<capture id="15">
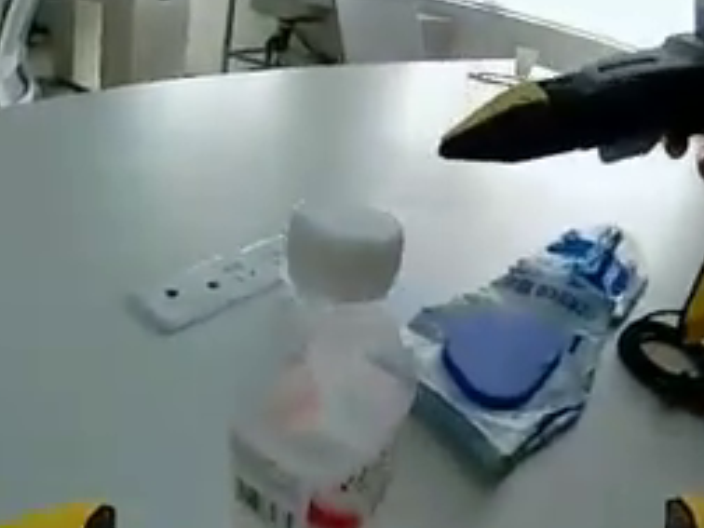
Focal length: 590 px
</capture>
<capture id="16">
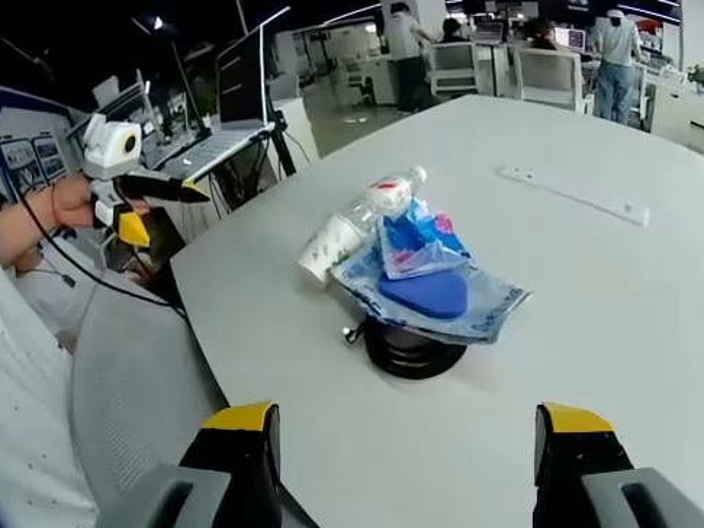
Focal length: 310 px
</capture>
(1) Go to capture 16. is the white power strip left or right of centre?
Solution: right
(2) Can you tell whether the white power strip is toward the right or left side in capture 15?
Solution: left
